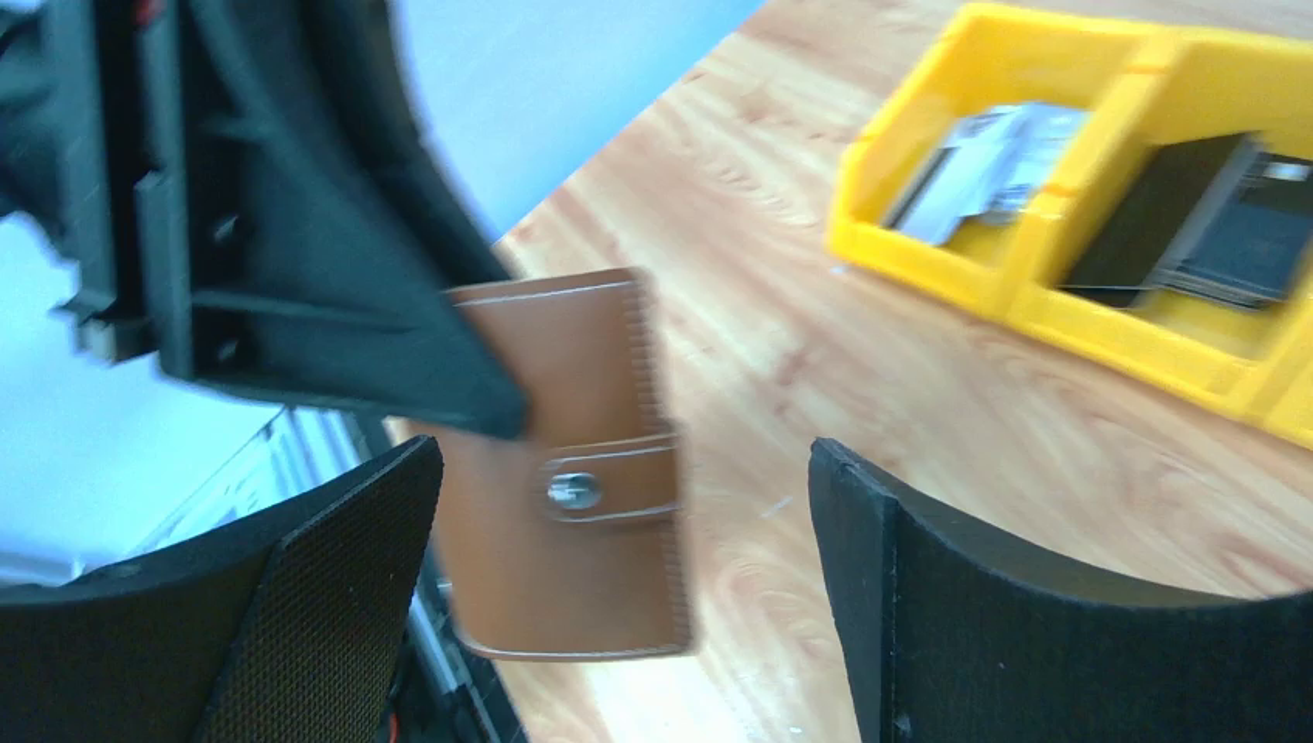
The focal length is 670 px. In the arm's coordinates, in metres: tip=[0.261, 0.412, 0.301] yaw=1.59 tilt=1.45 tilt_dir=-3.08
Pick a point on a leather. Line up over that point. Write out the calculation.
Leather: pixel (567, 576)
Going straight down, the gripper lands at: (654, 483)
Error right in the picture ≈ -0.030 m
Error up in the picture ≈ -0.015 m
Picture right, in the arm's axes = (cos(yaw), sin(yaw)) = (cos(1.59), sin(1.59)) = (-0.019, 1.000)
Picture up, in the arm's axes = (-sin(yaw), cos(yaw)) = (-1.000, -0.019)
Move = error right * picture right + error up * picture up = -0.030 * (-0.019, 1.000) + (-0.015) * (-1.000, -0.019) = (0.016, -0.030) m
Goal = tip + move = (0.261, 0.412) + (0.016, -0.030) = (0.277, 0.382) m
Distance to move = sqrt(0.016^2 + (-0.030)^2) = 0.034 m
Lined up already (within 0.02 m)? 0.034 >= 0.02, so no
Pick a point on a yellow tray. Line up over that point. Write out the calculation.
Yellow tray: pixel (1169, 84)
Going straight down, the gripper lands at: (654, 483)
Error right in the picture ≈ 0.236 m
Error up in the picture ≈ 0.266 m
Picture right, in the arm's axes = (cos(yaw), sin(yaw)) = (cos(1.59), sin(1.59)) = (-0.019, 1.000)
Picture up, in the arm's axes = (-sin(yaw), cos(yaw)) = (-1.000, -0.019)
Move = error right * picture right + error up * picture up = 0.236 * (-0.019, 1.000) + 0.266 * (-1.000, -0.019) = (-0.270, 0.231) m
Goal = tip + move = (0.261, 0.412) + (-0.270, 0.231) = (-0.009, 0.643) m
Distance to move = sqrt((-0.270)^2 + 0.231^2) = 0.355 m
Lined up already (within 0.02 m)? 0.355 >= 0.02, so no
